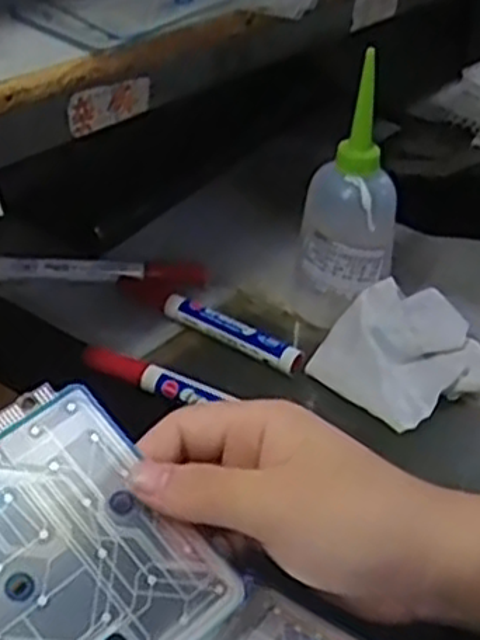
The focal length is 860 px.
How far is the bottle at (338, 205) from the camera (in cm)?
54.2
